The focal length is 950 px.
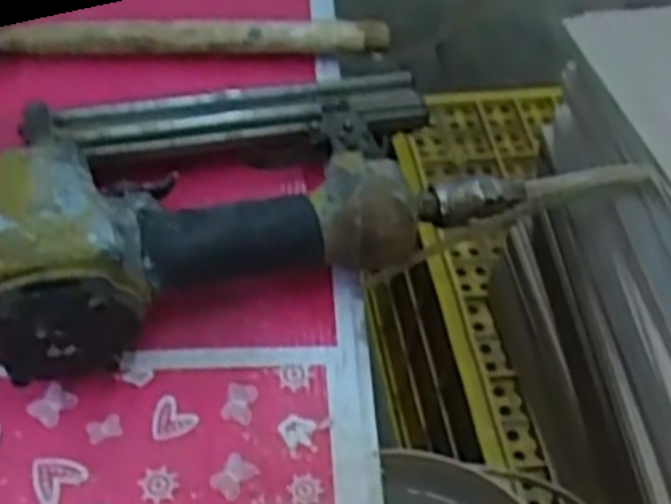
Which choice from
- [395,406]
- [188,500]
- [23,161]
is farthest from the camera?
[395,406]

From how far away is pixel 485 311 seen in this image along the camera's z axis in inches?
37.39

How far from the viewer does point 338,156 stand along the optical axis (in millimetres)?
480

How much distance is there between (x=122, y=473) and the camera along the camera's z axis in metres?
0.40

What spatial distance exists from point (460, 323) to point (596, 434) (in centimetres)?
25.1

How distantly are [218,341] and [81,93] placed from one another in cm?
19.5

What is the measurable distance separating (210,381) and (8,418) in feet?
0.29

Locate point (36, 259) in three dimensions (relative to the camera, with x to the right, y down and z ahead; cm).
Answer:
(-12.1, 0.3, 38.6)

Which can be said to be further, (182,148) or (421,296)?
(421,296)

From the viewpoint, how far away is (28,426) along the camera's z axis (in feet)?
1.35

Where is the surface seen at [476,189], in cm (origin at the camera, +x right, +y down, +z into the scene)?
(7.0, -3.1, 47.2)

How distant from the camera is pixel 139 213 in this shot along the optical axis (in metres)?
0.43

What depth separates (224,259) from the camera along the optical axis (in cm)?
42.4

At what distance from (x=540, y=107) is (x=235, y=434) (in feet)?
2.80

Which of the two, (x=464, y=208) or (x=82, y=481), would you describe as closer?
(x=82, y=481)

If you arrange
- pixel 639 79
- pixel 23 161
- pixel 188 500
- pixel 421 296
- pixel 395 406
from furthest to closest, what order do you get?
pixel 395 406 → pixel 421 296 → pixel 639 79 → pixel 23 161 → pixel 188 500

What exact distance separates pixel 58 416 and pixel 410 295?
62.5 cm

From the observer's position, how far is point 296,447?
0.41 metres

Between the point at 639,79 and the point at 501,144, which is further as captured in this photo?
the point at 501,144

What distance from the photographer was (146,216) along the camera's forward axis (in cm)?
42.9

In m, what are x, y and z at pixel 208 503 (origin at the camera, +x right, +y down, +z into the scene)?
(-0.052, 0.103, 0.392)

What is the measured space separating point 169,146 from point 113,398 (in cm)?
13.9

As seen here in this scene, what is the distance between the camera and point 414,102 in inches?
21.43
